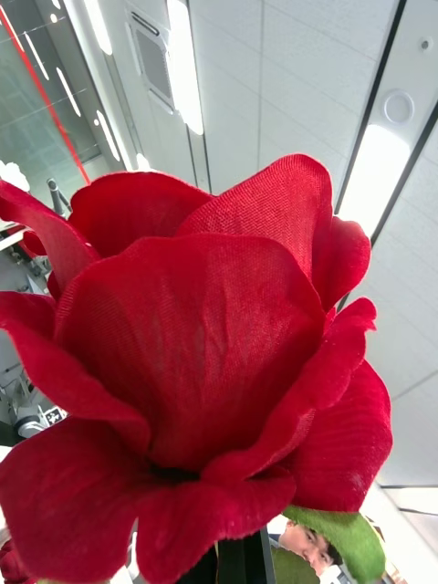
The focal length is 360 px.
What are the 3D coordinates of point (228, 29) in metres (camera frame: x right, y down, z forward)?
(0.084, -1.900, 2.556)

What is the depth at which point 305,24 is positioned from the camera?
202.0 centimetres

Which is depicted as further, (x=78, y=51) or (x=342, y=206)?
(x=78, y=51)

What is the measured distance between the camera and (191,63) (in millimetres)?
3170

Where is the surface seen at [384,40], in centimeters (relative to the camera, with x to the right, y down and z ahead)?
(81.3, -122.3, 171.5)

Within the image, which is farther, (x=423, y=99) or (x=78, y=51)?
(x=78, y=51)

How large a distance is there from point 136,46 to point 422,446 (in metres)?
5.171

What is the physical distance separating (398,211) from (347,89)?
0.783 metres

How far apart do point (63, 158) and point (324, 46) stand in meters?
5.318

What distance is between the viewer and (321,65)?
2082 mm

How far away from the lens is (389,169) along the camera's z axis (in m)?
2.087

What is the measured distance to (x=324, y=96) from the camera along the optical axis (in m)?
2.193

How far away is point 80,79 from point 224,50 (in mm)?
3962

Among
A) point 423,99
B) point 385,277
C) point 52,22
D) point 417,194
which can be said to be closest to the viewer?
point 423,99

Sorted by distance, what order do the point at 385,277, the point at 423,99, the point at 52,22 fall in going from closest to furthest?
the point at 423,99 < the point at 385,277 < the point at 52,22

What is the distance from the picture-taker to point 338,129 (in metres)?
2.242

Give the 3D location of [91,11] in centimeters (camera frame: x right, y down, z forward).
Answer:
(-151.0, -339.3, 426.5)

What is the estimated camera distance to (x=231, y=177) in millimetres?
3793

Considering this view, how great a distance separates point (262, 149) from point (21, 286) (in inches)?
154.63

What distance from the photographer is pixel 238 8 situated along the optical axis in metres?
2.366

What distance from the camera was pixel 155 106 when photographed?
4.339 m

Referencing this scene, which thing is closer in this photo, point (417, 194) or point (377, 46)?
point (377, 46)

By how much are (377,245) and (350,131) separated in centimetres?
81.3
